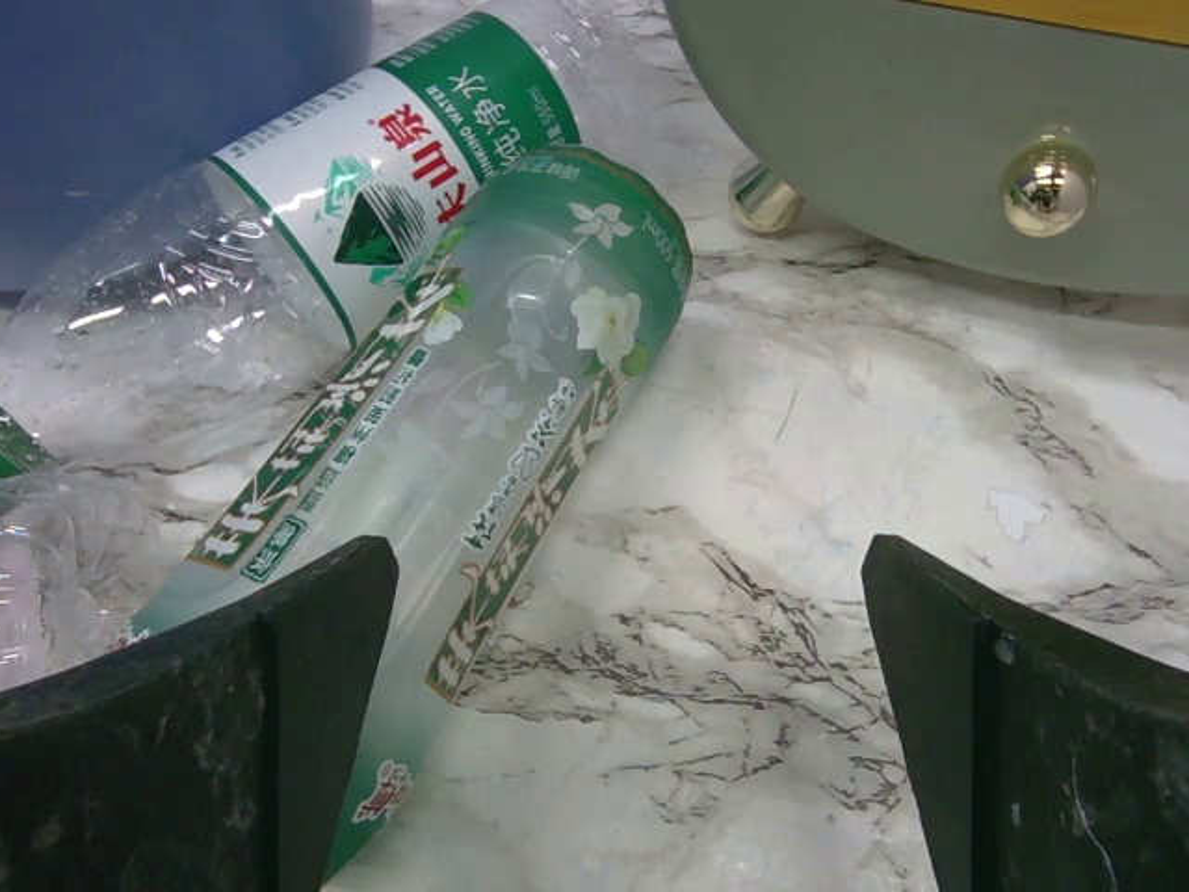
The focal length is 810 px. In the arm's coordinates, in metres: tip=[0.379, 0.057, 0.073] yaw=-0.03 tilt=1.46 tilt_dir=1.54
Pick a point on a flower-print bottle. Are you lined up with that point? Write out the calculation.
Flower-print bottle: pixel (498, 428)
Going straight down, the gripper lands at: (637, 662)
Error right in the image: about -0.027 m
Error up in the image: about 0.031 m
Image right, in the arm's axes = (cos(yaw), sin(yaw)) = (cos(-0.03), sin(-0.03)) = (1.000, -0.030)
Image up, in the arm's axes = (-sin(yaw), cos(yaw)) = (0.030, 1.000)
Move = error right * image right + error up * image up = -0.027 * (1.000, -0.030) + 0.031 * (0.030, 1.000) = (-0.026, 0.032) m
Goal = tip + move = (0.379, 0.057) + (-0.026, 0.032) = (0.353, 0.089) m
Length of the move = sqrt((-0.026)^2 + 0.032^2) = 0.041 m
Lined up (within 0.02 m)? 0.041 >= 0.02, so no
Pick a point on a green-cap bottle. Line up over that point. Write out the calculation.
Green-cap bottle: pixel (238, 261)
Going straight down, the gripper lands at: (637, 662)
Error right in the image: about -0.101 m
Error up in the image: about 0.088 m
Image right, in the arm's axes = (cos(yaw), sin(yaw)) = (cos(-0.03), sin(-0.03)) = (1.000, -0.030)
Image up, in the arm's axes = (-sin(yaw), cos(yaw)) = (0.030, 1.000)
Move = error right * image right + error up * image up = -0.101 * (1.000, -0.030) + 0.088 * (0.030, 1.000) = (-0.098, 0.091) m
Goal = tip + move = (0.379, 0.057) + (-0.098, 0.091) = (0.281, 0.148) m
Length of the move = sqrt((-0.098)^2 + 0.091^2) = 0.134 m
Lined up to begin with (within 0.02 m)? 0.134 >= 0.02, so no
